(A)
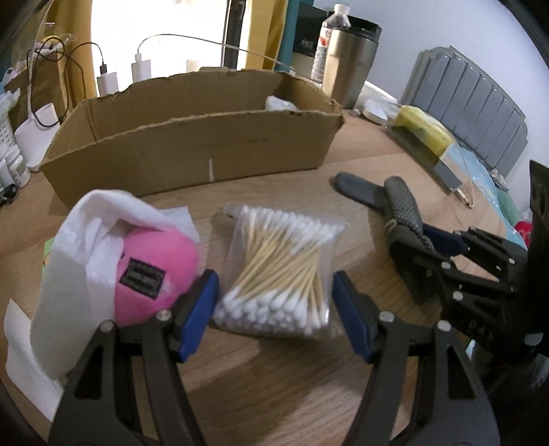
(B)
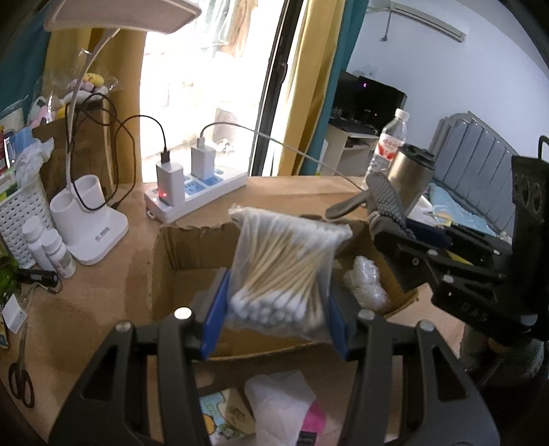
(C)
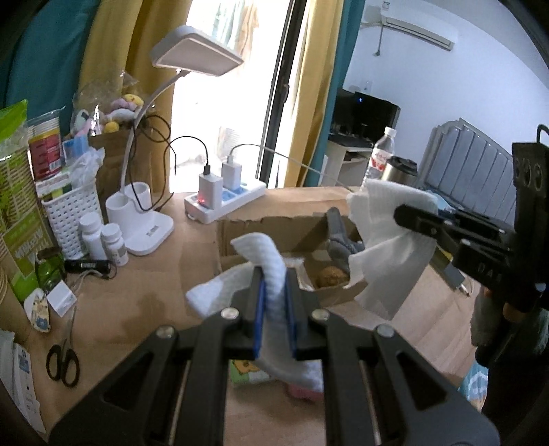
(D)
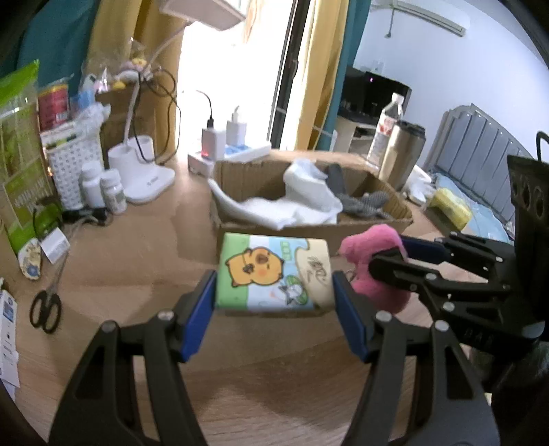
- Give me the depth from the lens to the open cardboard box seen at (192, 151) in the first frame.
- Roughly 13.7 cm.
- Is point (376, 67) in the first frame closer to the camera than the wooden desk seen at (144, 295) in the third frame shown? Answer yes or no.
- No.
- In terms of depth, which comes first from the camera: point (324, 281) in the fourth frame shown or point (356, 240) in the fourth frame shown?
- Point (324, 281) in the fourth frame shown.
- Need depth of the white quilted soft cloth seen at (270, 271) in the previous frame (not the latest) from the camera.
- Roughly 11.0 cm.
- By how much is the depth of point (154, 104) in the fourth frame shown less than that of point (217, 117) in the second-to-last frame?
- 129.4 cm.
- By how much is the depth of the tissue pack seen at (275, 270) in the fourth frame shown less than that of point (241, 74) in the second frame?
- 114.2 cm.
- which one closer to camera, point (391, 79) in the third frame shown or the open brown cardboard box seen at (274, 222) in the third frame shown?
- The open brown cardboard box seen at (274, 222) in the third frame shown.
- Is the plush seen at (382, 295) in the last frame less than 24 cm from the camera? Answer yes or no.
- Yes.
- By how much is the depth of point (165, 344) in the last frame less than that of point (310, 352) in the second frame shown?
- 12.9 cm.
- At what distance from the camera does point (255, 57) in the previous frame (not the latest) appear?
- Roughly 122.5 cm.
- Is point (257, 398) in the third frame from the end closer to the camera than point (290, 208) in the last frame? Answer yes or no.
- Yes.
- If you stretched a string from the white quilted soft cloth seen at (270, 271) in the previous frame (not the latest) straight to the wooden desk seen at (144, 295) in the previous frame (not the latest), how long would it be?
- Roughly 21.8 cm.
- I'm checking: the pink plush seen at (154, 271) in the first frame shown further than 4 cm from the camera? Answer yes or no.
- Yes.
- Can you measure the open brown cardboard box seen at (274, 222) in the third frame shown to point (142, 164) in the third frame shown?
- Roughly 27.3 cm.
